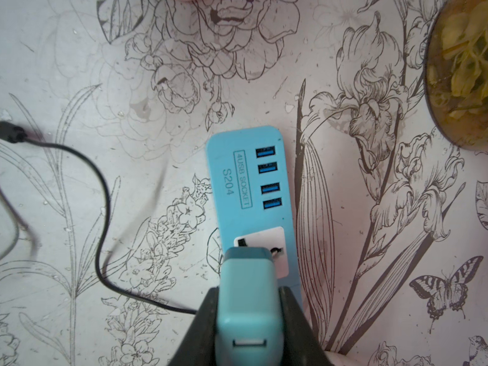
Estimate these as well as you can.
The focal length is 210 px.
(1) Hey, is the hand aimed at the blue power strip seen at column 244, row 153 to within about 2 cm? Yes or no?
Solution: No
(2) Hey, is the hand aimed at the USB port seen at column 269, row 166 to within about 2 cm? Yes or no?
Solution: No
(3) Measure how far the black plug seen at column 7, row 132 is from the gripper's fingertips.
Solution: About 16.1 cm.
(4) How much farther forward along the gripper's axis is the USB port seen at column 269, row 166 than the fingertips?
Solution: 5.8 cm forward.
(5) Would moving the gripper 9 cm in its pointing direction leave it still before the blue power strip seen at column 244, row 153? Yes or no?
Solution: No
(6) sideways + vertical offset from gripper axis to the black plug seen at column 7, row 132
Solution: 14.0 cm left and 5.8 cm up.
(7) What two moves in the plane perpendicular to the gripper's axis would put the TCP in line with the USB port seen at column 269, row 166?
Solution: 1.2 cm right and 3.7 cm up.
